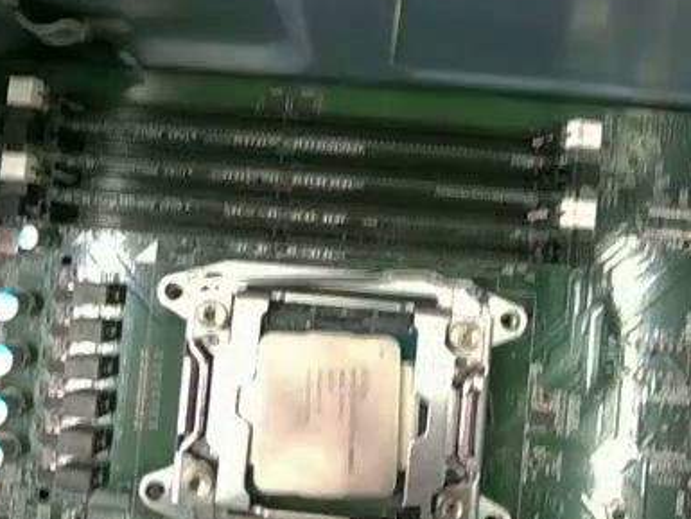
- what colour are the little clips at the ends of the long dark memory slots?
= white and black
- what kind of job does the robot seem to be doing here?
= working on computer hardware
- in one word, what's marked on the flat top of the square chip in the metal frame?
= text
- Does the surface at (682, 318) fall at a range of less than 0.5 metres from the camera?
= yes
